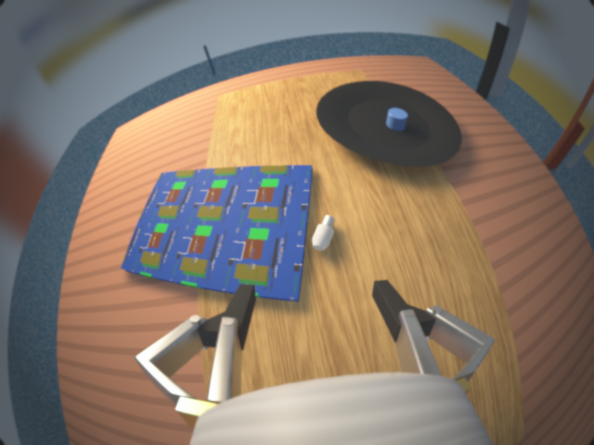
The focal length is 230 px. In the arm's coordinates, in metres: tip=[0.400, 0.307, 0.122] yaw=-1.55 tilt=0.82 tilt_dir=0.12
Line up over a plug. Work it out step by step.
Plug: pixel (324, 234)
Going straight down, the gripper lands at: (319, 312)
Error right in the picture ≈ 0.008 m
Error up in the picture ≈ 0.070 m
Picture right, in the arm's axes = (cos(yaw), sin(yaw)) = (cos(-1.55), sin(-1.55)) = (0.021, -1.000)
Picture up, in the arm's axes = (-sin(yaw), cos(yaw)) = (1.000, 0.021)
Move = error right · picture right + error up · picture up = 0.008 · (0.021, -1.000) + 0.070 · (1.000, 0.021) = (0.070, -0.007) m
Target = tip + move = (0.400, 0.307) + (0.070, -0.007) = (0.470, 0.300) m
Length of the move = √(0.070² + (-0.007)²) = 0.070 m
Lined up already (within 0.02 m)? 0.070 ≥ 0.02, so no
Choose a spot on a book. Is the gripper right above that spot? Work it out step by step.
Book: pixel (225, 229)
Going straight down, the gripper lands at: (319, 312)
Error right in the picture ≈ -0.095 m
Error up in the picture ≈ 0.087 m
Picture right, in the arm's axes = (cos(yaw), sin(yaw)) = (cos(-1.55), sin(-1.55)) = (0.021, -1.000)
Picture up, in the arm's axes = (-sin(yaw), cos(yaw)) = (1.000, 0.021)
Move = error right · picture right + error up · picture up = -0.095 · (0.021, -1.000) + 0.087 · (1.000, 0.021) = (0.085, 0.097) m
Target = tip + move = (0.400, 0.307) + (0.085, 0.097) = (0.485, 0.404) m
Length of the move = √(0.085² + 0.097²) = 0.129 m
Lined up (within 0.02 m)? 0.129 ≥ 0.02, so no
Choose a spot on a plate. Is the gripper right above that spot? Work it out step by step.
Plate: pixel (370, 132)
Going straight down, the gripper lands at: (319, 312)
Error right in the picture ≈ 0.091 m
Error up in the picture ≈ 0.233 m
Picture right, in the arm's axes = (cos(yaw), sin(yaw)) = (cos(-1.55), sin(-1.55)) = (0.021, -1.000)
Picture up, in the arm's axes = (-sin(yaw), cos(yaw)) = (1.000, 0.021)
Move = error right · picture right + error up · picture up = 0.091 · (0.021, -1.000) + 0.233 · (1.000, 0.021) = (0.235, -0.086) m
Target = tip + move = (0.400, 0.307) + (0.235, -0.086) = (0.635, 0.221) m
Length of the move = √(0.235² + (-0.086)²) = 0.250 m
Lined up (within 0.02 m)? 0.250 ≥ 0.02, so no
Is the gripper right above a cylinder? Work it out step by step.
Cylinder: pixel (396, 119)
Going straight down, the gripper lands at: (319, 312)
Error right in the picture ≈ 0.129 m
Error up in the picture ≈ 0.236 m
Picture right, in the arm's axes = (cos(yaw), sin(yaw)) = (cos(-1.55), sin(-1.55)) = (0.021, -1.000)
Picture up, in the arm's axes = (-sin(yaw), cos(yaw)) = (1.000, 0.021)
Move = error right · picture right + error up · picture up = 0.129 · (0.021, -1.000) + 0.236 · (1.000, 0.021) = (0.239, -0.124) m
Target = tip + move = (0.400, 0.307) + (0.239, -0.124) = (0.639, 0.183) m
Length of the move = √(0.239² + (-0.124)²) = 0.269 m
Lined up (within 0.02 m)? 0.269 ≥ 0.02, so no
